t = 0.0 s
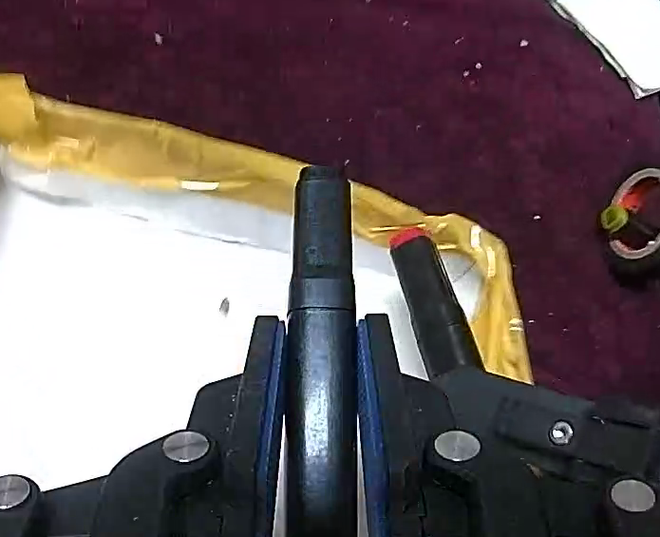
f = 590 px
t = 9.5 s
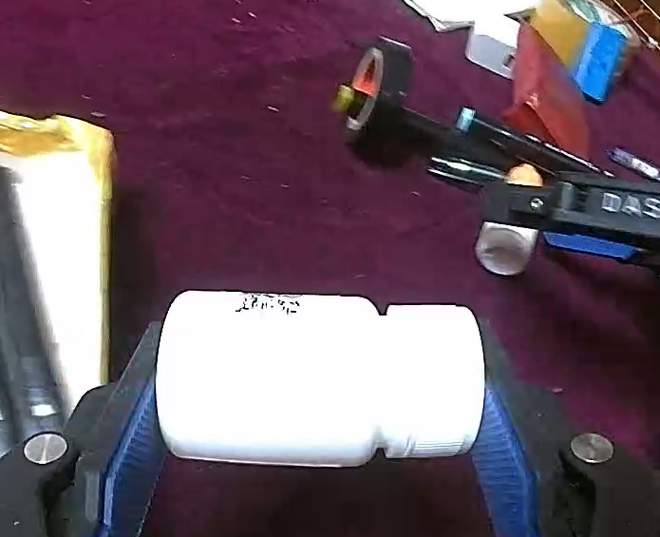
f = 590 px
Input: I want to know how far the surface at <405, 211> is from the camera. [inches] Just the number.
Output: 11.9
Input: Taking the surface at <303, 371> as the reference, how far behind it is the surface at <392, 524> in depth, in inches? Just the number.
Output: 3.9
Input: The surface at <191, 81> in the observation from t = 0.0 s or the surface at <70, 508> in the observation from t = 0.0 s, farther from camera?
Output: surface at <191, 81> in the observation from t = 0.0 s
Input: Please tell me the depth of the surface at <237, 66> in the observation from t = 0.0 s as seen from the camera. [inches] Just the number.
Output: 9.4
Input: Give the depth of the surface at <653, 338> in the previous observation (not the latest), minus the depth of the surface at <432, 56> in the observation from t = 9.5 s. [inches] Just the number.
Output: -6.4
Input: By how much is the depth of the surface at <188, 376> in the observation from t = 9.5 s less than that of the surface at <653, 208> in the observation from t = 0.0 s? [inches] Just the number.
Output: 6.4
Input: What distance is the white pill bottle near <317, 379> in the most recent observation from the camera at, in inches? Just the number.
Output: 3.9
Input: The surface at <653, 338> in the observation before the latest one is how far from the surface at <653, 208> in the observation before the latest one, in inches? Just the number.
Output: 2.6
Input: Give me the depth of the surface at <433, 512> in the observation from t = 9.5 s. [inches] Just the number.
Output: 8.2
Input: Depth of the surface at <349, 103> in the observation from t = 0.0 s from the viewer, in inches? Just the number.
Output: 10.0
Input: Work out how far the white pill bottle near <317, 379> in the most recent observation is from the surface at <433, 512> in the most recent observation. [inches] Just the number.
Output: 5.4
